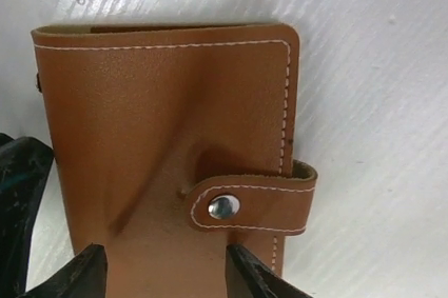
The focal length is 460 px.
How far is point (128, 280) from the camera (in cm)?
16.2
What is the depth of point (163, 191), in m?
0.142
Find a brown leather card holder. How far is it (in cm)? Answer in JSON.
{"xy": [169, 97], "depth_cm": 12.7}
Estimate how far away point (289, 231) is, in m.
0.143
